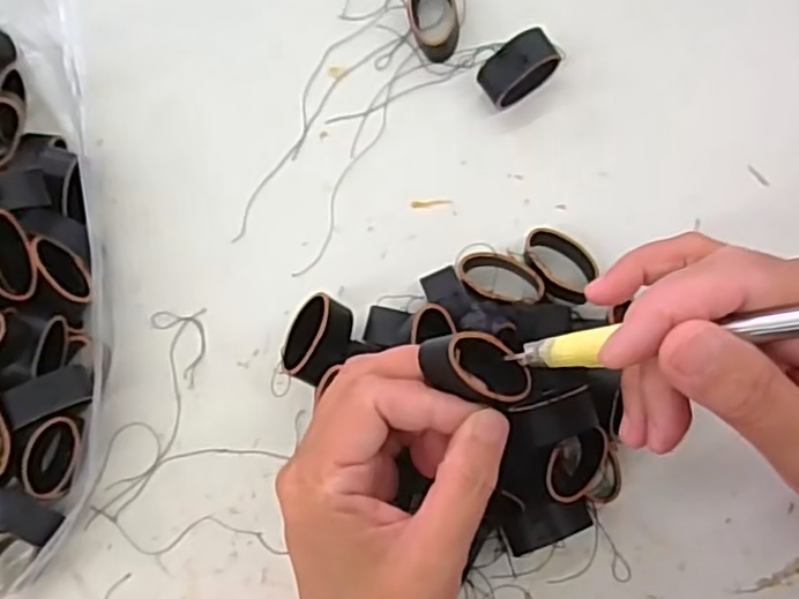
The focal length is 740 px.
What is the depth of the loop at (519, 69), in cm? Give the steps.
Endpoints: (484, 93), (552, 43)
Real size ≈ 4.0 cm
Size in the image = sqrt((552 - 484)^2 + (93 - 43)^2) = 84 px
Depth = focal length * real size / size in the image = 740 * 4.0 / 84 = 35.2 cm
